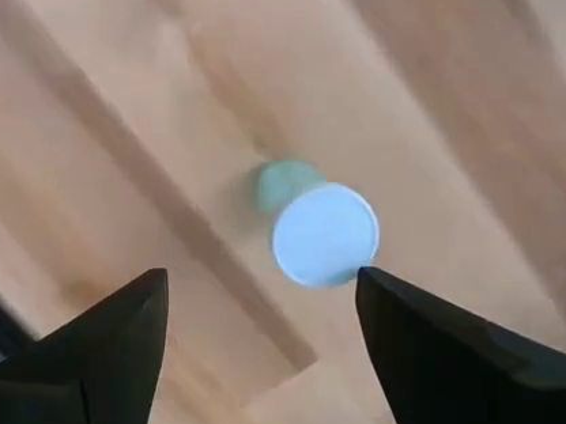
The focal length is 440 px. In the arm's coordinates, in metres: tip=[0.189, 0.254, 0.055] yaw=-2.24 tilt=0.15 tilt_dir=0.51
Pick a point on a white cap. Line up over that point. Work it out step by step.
White cap: pixel (324, 230)
Spot straight below the gripper: (278, 210)
Offset right in the image ≈ 0.012 m
Offset up in the image ≈ 0.015 m, ignoring height (the point only appears below the landing spot because of the viewpoint)
Image right, in the arm's axes = (cos(yaw), sin(yaw)) = (cos(-2.24), sin(-2.24)) = (-0.620, -0.784)
Image up, in the arm's axes = (-sin(yaw), cos(yaw)) = (0.784, -0.620)
Move = offset right · image right + offset up · image up = 0.012 · (-0.620, -0.784) + 0.015 · (0.784, -0.620) = (0.004, -0.019) m
Goal = tip + move = (0.189, 0.254) + (0.004, -0.019) = (0.193, 0.235) m
Length of the move = √(0.004² + (-0.019)²) = 0.019 m
Lined up before the move (within 0.02 m)? 0.019 < 0.02, so yes
